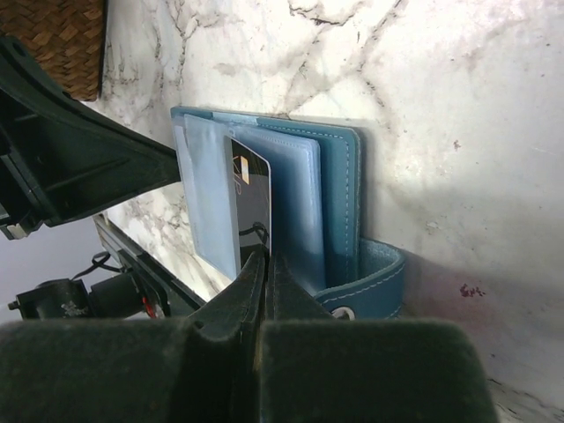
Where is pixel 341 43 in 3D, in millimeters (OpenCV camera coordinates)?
(18, -55, 111)

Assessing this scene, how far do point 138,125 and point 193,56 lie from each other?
0.440ft

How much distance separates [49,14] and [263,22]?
210mm

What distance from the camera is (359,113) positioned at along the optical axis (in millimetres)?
114

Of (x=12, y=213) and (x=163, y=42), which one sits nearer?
(x=12, y=213)

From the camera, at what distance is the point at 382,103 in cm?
10.6

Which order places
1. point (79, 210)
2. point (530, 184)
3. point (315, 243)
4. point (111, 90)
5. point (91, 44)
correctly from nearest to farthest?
point (530, 184) → point (315, 243) → point (79, 210) → point (91, 44) → point (111, 90)

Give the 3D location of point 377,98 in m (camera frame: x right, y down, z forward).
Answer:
(0.029, -0.036, 0.107)

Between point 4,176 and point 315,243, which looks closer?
point 315,243

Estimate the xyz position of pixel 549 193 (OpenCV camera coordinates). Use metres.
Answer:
(0.061, -0.005, 0.079)

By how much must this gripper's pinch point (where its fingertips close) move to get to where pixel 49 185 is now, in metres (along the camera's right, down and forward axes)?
(-0.125, -0.035, 0.043)

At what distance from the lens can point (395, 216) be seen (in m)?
0.12

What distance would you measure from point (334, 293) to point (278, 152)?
2.33 inches

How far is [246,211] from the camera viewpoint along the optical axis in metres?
0.16

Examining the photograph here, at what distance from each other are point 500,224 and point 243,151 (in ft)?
0.33

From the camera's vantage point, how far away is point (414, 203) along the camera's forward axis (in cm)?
10.8

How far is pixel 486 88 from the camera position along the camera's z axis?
0.271 feet

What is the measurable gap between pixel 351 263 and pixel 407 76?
6.6cm

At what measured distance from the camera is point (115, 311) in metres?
0.47

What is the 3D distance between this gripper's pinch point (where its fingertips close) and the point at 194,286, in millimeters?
194

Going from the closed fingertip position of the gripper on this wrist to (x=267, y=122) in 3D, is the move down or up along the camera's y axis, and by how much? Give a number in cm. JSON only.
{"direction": "up", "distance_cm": 5.8}

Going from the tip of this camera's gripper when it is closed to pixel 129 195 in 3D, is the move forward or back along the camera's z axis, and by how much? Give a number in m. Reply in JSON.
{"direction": "forward", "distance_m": 0.069}

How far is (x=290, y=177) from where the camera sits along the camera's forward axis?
0.434 feet

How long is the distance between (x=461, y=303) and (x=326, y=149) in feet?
0.22

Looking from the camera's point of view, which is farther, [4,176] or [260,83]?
[4,176]

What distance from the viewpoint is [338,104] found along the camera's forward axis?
0.12 m

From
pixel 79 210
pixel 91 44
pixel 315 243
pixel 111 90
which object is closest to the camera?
pixel 315 243
